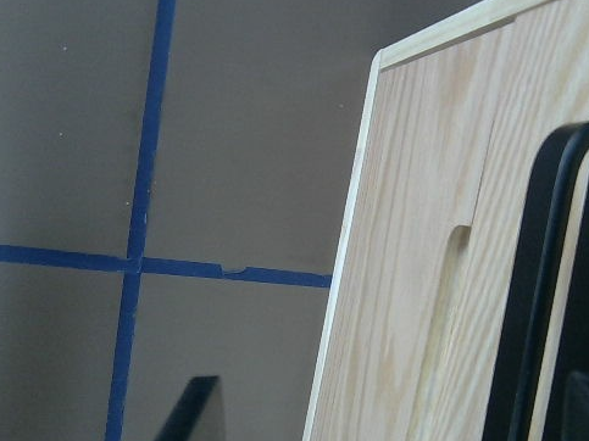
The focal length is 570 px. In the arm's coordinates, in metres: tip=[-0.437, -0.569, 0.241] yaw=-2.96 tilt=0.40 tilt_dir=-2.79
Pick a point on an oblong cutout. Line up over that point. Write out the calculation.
Oblong cutout: pixel (439, 356)
Going straight down, the gripper lands at: (239, 269)
Error right in the image ≈ 0.060 m
Error up in the image ≈ -0.021 m
Image right, in the arm's axes = (cos(yaw), sin(yaw)) = (cos(-2.96), sin(-2.96)) = (-0.984, -0.181)
Image up, in the arm's axes = (-sin(yaw), cos(yaw)) = (0.181, -0.984)
Move = error right × image right + error up × image up = 0.060 × (-0.984, -0.181) + (-0.021) × (0.181, -0.984) = (-0.063, 0.010) m
Goal = tip + move = (-0.437, -0.569) + (-0.063, 0.010) = (-0.500, -0.559) m
Distance to move = √((-0.063)² + 0.010²) = 0.064 m
Lined up to begin with (within 0.02 m)? 0.064 ≥ 0.02, so no
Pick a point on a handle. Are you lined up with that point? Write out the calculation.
Handle: pixel (540, 330)
Going straight down, the gripper lands at: (239, 269)
Error right in the image ≈ 0.040 m
Error up in the image ≈ 0.016 m, ignoring height (the point only appears below the landing spot because of the viewpoint)
Image right, in the arm's axes = (cos(yaw), sin(yaw)) = (cos(-2.96), sin(-2.96)) = (-0.984, -0.181)
Image up, in the arm's axes = (-sin(yaw), cos(yaw)) = (0.181, -0.984)
Move = error right × image right + error up × image up = 0.040 × (-0.984, -0.181) + 0.016 × (0.181, -0.984) = (-0.036, -0.023) m
Goal = tip + move = (-0.437, -0.569) + (-0.036, -0.023) = (-0.473, -0.592) m
Distance to move = √((-0.036)² + (-0.023)²) = 0.043 m
Lined up (within 0.02 m)? 0.043 ≥ 0.02, so no
